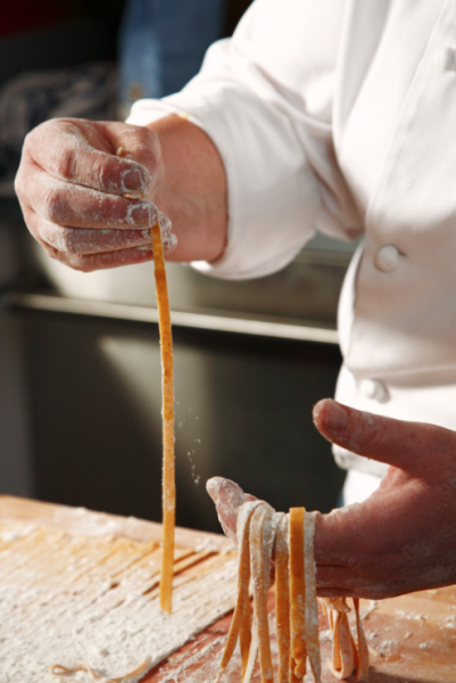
Judging by depth only, is the surface at column 412, row 150 nearer to the viewer than the surface at column 237, row 71?
[A] Yes
[B] No

[A]

Judging by depth only, is the surface at column 271, row 107 nearer to the viewer than the strand of fresh pasta at column 165, row 422?
[A] Yes
[B] No

[B]

camera to the surface at column 372, row 389 distance pls
[A] 68.4 in
[B] 31.2 in

[B]

Now find how far the strand of fresh pasta at column 165, row 422 is from the surface at column 372, row 389.
[A] 14.5 in
[B] 3.0 in
[C] 1.4 in
[D] 6.6 in

[D]

